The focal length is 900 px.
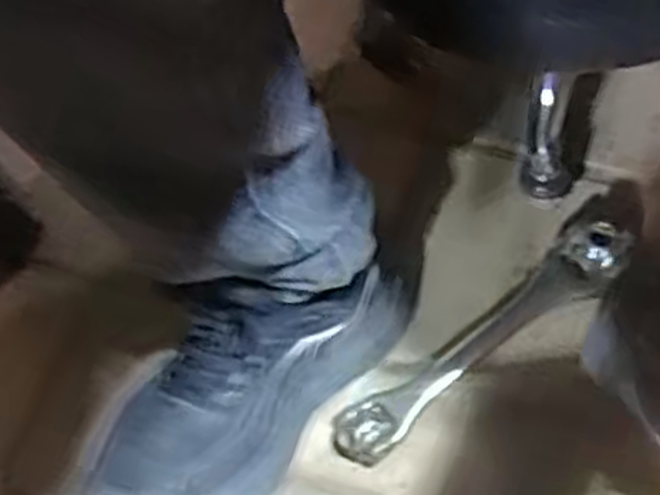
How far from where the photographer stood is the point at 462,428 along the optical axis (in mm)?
606

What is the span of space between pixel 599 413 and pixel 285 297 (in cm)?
23.4

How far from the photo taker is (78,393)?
2.244ft

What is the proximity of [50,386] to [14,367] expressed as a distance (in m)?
0.027

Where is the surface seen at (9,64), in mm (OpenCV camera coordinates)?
(-101, -57, 320)

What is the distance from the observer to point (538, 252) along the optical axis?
0.672 m

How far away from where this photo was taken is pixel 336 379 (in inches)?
23.64

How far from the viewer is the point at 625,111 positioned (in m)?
0.707

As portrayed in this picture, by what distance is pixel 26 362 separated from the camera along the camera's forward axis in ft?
2.253

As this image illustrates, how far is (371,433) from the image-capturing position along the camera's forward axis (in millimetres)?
586

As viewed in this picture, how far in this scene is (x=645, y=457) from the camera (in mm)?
562

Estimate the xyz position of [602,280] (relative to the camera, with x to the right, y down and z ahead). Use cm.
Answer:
(19.5, 2.3, 62.3)

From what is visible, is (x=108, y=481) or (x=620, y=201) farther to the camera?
(x=620, y=201)

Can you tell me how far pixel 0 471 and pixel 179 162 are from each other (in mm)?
371

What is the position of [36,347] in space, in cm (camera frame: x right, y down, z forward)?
(-20.8, 7.5, 69.2)

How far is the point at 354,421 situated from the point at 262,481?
75mm

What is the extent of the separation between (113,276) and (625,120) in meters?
0.414

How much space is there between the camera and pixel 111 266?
718mm

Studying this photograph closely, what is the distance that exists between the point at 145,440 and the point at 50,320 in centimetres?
20.4
